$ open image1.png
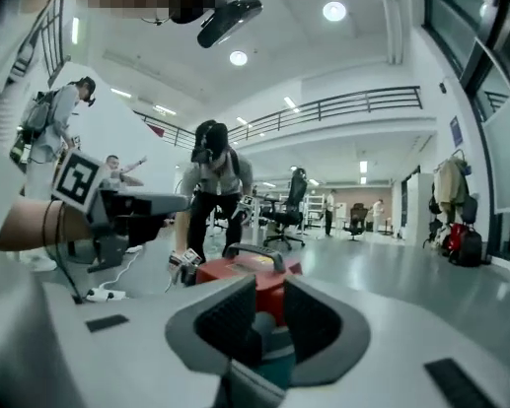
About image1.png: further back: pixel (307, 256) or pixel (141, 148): pixel (141, 148)
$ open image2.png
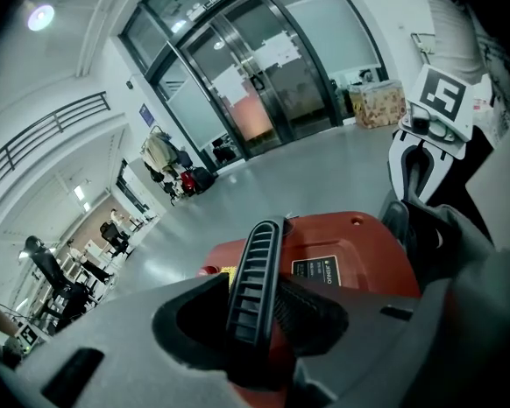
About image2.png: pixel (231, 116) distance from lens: 2.1 m
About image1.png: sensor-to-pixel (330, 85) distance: 3.4 m
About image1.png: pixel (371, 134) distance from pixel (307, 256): 3.2 m
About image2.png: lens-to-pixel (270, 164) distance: 1.7 m
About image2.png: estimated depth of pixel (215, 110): 2.0 m
